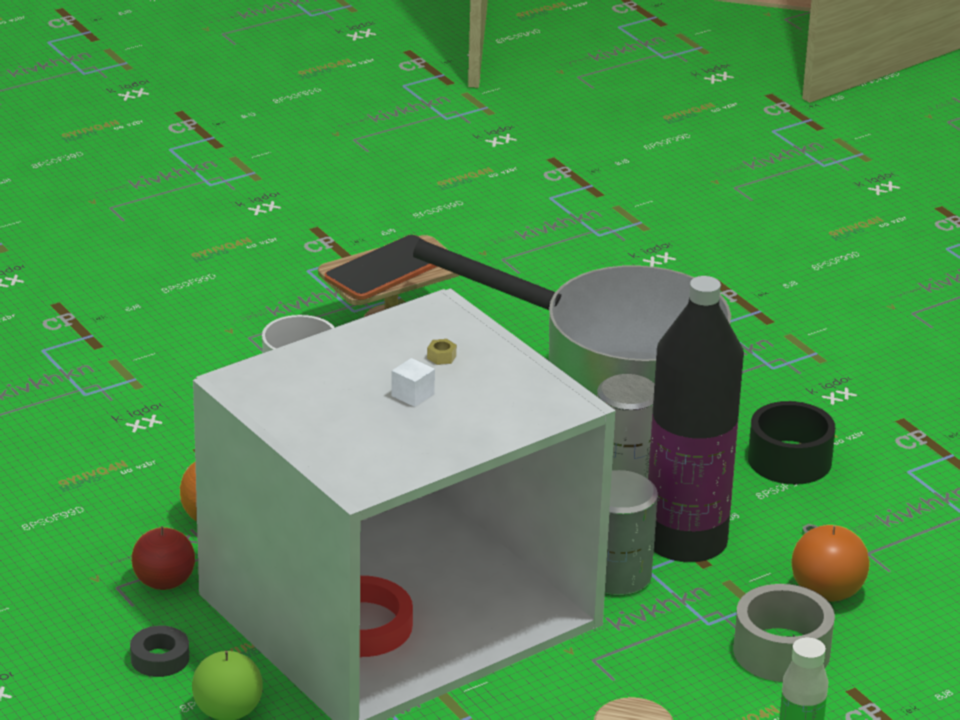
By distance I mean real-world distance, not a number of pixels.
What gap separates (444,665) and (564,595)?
6.64 inches

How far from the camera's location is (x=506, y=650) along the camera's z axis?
303.5 centimetres

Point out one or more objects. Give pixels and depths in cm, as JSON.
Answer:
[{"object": "bottle", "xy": [695, 428], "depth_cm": 309.6}]

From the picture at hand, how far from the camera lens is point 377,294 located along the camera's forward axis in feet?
11.396

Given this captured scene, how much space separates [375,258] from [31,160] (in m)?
0.581

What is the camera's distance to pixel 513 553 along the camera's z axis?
10.407ft

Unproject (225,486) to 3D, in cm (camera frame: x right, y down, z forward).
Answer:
(-24.8, 12.3, 299.2)

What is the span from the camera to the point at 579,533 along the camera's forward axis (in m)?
3.054

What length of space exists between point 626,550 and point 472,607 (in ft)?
0.543

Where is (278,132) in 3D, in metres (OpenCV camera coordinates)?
(-0.259, -0.293, 3.951)

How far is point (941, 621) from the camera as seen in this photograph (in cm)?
311.2

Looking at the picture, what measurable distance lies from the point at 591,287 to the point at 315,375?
1.826ft

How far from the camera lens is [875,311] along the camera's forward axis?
3.616 meters

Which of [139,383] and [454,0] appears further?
[454,0]

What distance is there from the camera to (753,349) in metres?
3.538

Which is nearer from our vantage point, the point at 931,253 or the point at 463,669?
the point at 463,669

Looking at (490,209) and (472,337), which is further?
(490,209)

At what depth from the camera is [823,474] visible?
3321 millimetres
